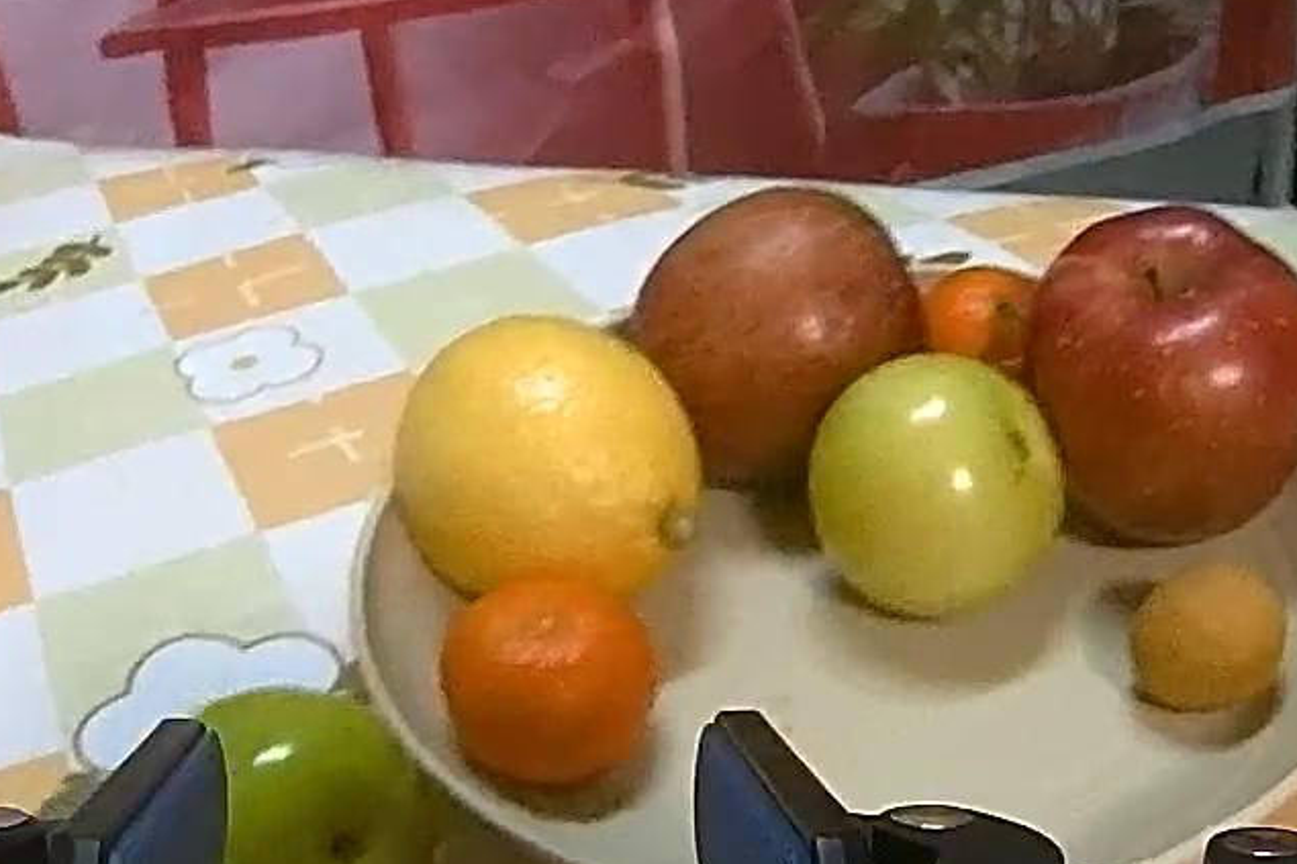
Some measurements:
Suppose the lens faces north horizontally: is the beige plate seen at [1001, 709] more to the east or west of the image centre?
east
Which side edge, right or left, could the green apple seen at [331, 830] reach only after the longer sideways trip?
right
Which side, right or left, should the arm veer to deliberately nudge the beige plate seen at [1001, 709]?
right
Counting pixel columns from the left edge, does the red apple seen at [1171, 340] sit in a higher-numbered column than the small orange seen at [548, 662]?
yes
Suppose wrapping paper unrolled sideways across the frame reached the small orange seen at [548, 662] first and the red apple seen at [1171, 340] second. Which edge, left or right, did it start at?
left
